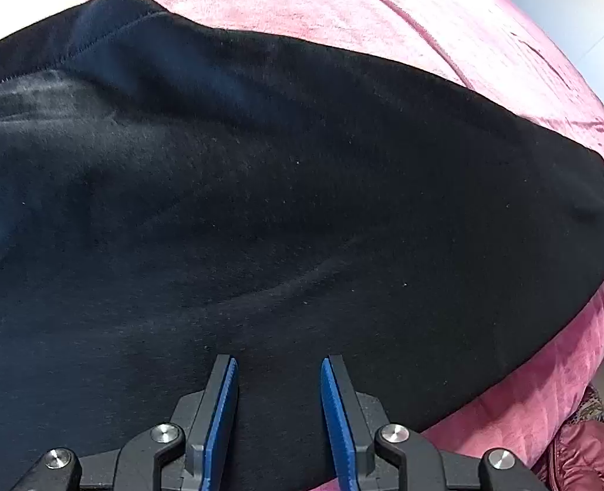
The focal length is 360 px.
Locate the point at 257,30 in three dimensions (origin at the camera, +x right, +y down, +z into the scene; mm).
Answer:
(-28, -150, 218)

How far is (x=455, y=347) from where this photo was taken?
0.158 metres

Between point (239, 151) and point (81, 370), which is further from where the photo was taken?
point (239, 151)

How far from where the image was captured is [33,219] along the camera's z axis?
116 millimetres

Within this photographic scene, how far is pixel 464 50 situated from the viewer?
0.348m

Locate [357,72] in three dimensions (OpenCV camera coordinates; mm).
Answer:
(34, -103, 196)

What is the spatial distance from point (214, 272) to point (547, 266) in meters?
0.216

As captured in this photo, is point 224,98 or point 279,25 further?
point 279,25

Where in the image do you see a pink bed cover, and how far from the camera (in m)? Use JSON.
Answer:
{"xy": [344, 21], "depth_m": 0.268}

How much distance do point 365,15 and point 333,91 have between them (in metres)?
0.176

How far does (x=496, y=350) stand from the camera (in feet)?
0.545

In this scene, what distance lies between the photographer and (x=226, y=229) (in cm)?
14.6

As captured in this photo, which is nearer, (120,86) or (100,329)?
(100,329)

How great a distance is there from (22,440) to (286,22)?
29.5 cm

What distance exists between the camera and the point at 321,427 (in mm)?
122

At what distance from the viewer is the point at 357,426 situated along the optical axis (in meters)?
0.080

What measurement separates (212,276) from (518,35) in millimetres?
828

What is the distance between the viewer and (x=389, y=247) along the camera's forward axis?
0.170m
